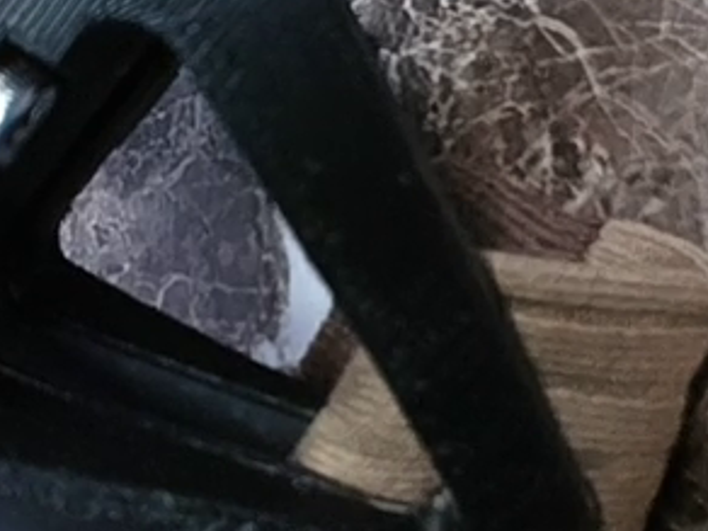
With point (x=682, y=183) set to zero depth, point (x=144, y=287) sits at 6.5 centimetres.
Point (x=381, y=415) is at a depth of 7.0 centimetres.
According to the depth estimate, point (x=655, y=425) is 8.0 centimetres from the camera.
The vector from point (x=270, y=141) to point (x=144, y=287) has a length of 11.2 centimetres.
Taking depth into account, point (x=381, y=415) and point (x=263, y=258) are 7.1 centimetres apart.
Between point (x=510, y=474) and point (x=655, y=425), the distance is 2.2 centimetres.
